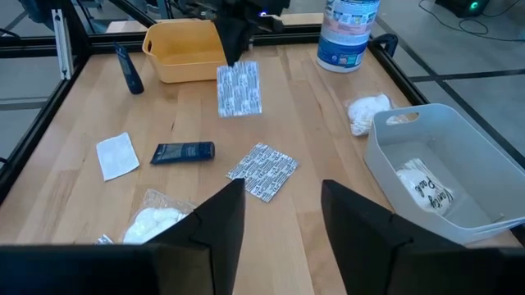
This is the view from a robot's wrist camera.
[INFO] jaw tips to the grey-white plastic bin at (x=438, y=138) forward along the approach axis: 323 millimetres
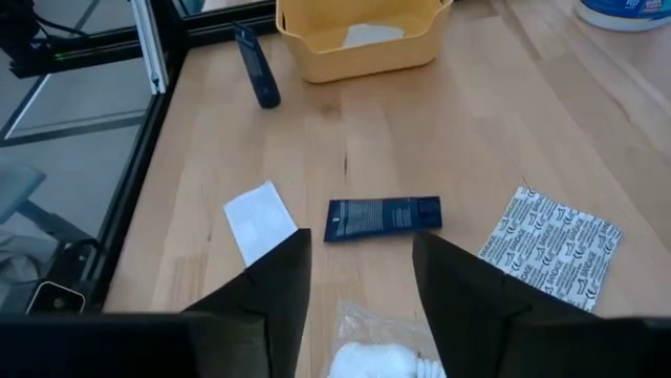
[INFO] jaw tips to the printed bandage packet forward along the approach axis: 146 millimetres
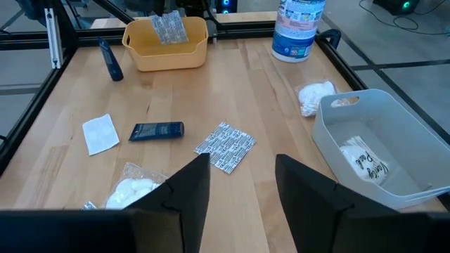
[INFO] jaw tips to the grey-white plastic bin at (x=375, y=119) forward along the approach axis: 323 millimetres
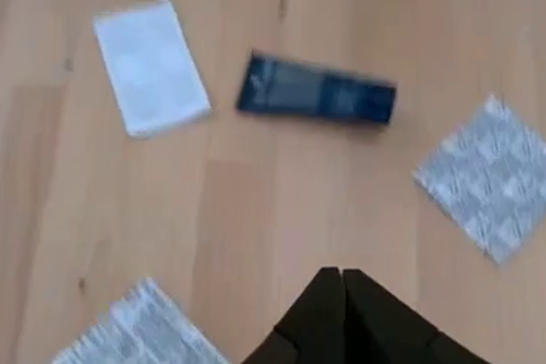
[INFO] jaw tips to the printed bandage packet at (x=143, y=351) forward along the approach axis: 138 millimetres
